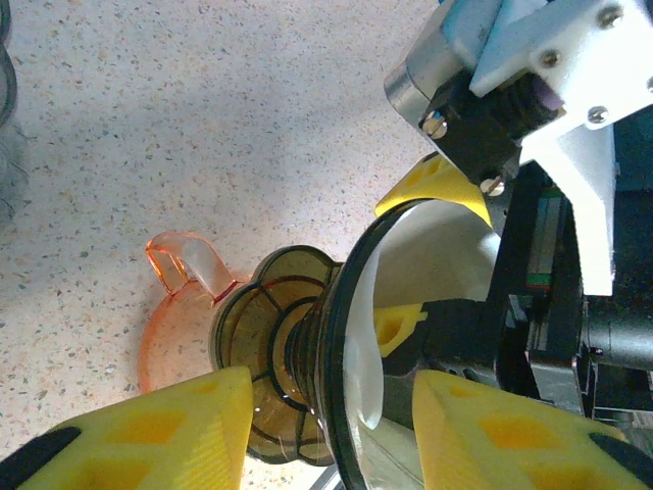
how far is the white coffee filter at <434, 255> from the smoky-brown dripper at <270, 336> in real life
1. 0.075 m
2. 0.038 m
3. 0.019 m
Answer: 1. 0.075 m
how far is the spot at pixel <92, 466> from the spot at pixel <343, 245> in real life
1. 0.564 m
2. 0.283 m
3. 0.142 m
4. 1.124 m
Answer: 2. 0.283 m
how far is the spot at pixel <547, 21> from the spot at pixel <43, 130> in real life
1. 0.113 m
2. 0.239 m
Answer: 2. 0.239 m
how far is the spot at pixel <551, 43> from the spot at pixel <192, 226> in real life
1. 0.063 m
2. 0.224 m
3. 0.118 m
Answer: 2. 0.224 m
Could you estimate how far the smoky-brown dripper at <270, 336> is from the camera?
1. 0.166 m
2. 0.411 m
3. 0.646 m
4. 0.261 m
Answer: 1. 0.166 m
